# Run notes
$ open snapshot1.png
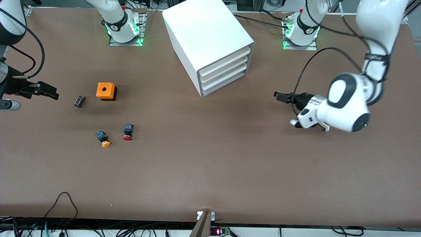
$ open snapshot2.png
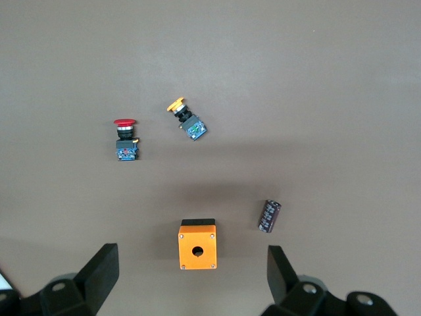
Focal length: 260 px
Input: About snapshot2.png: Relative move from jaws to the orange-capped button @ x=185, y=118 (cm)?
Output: It needs 3.5 cm to the left, 9.8 cm up and 32.7 cm forward.
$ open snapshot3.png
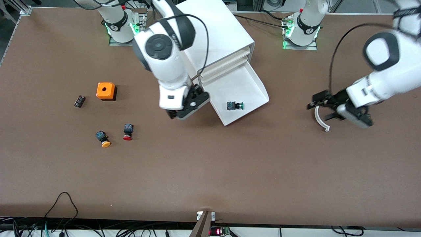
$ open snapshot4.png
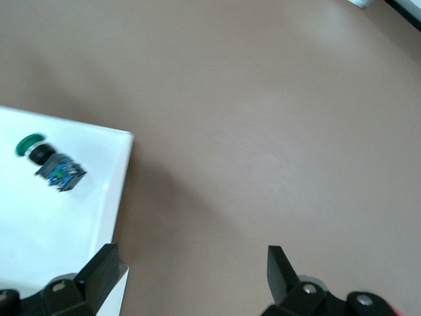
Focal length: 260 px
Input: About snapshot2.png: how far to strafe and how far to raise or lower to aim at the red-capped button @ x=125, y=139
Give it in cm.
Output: I'd say 15.2 cm to the left and 5.8 cm up.
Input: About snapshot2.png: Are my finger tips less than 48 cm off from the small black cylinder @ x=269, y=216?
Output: Yes
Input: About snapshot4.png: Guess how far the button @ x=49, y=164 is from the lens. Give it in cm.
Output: Somewhere near 31.3 cm.
